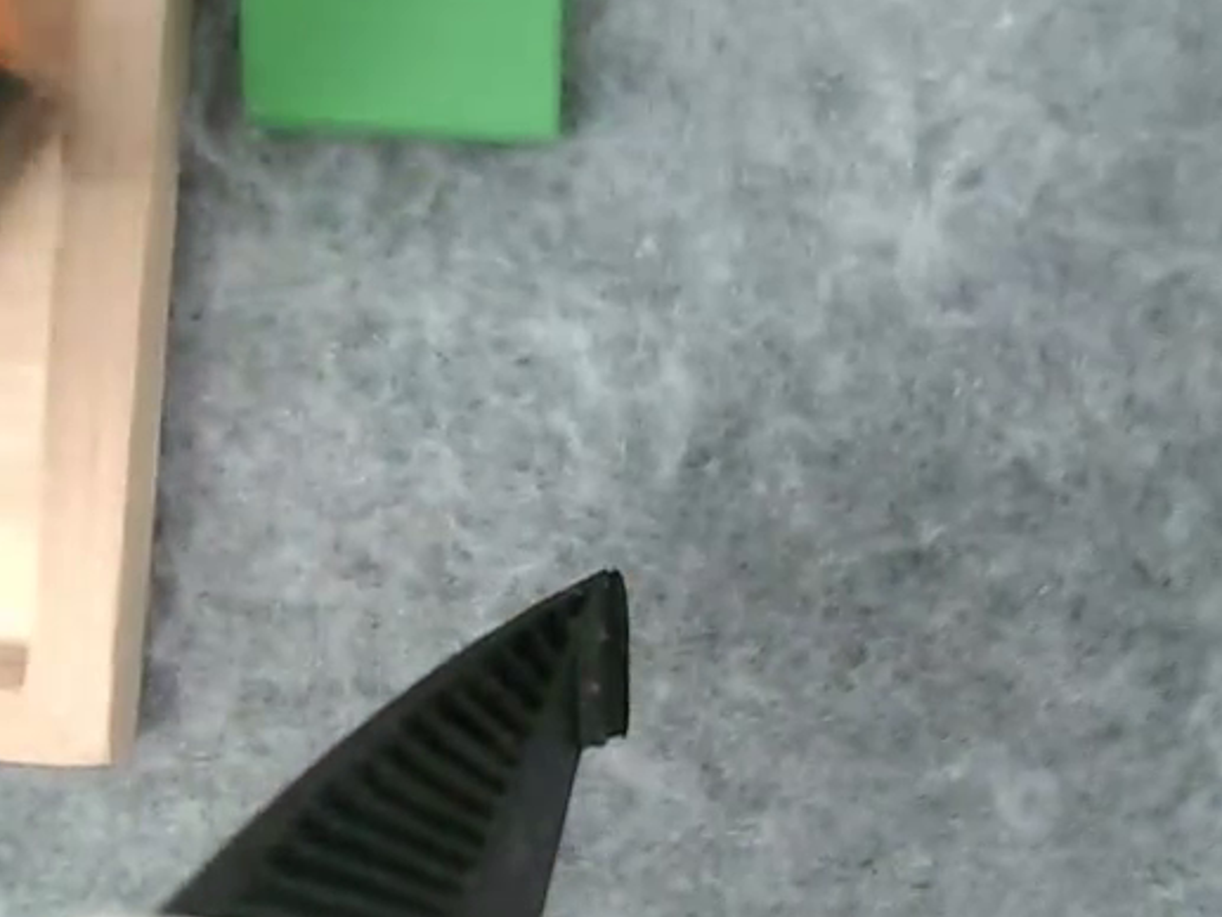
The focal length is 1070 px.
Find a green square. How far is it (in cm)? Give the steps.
Position in the image: (398, 1)
Endpoints: (239, 7), (561, 7)
Span in the image = 561 - 239 = 322 px
Physical span ≈ 3.9 cm
Distance = focal length × physical span / span in the image = 1070 × 3.9 / 322 = 13.0 cm
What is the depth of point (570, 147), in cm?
14.0
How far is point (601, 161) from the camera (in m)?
0.141
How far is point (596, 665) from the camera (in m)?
0.115
